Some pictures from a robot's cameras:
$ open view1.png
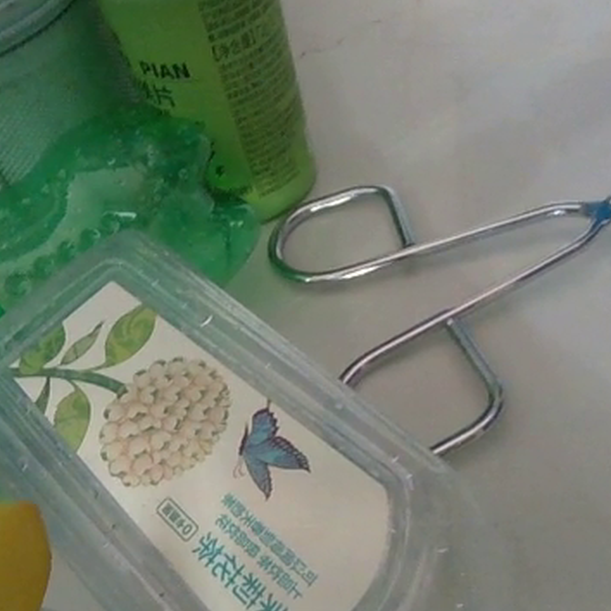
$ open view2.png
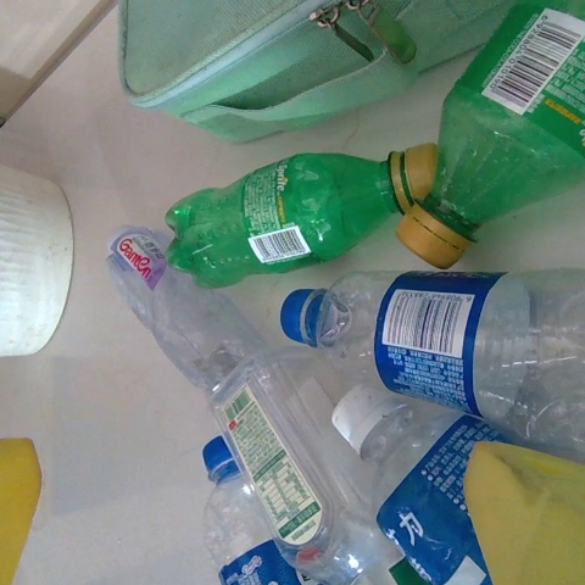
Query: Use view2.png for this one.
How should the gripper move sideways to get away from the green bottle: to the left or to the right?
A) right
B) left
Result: B) left
